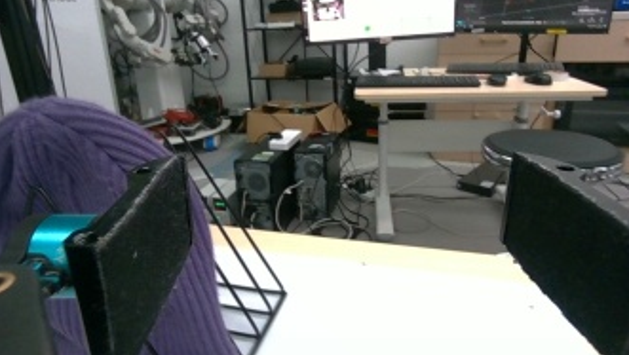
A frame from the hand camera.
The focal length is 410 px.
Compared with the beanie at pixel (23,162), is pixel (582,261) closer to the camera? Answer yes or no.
Yes
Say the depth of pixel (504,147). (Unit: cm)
Roughly 105.2 cm from the viewpoint.
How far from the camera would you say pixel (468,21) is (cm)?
165.7 cm from the camera.
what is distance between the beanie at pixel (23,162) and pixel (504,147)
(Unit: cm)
~104.3 cm
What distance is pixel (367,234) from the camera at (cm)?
It's 178.2 cm away.
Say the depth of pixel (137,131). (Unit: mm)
256 mm, roughly.
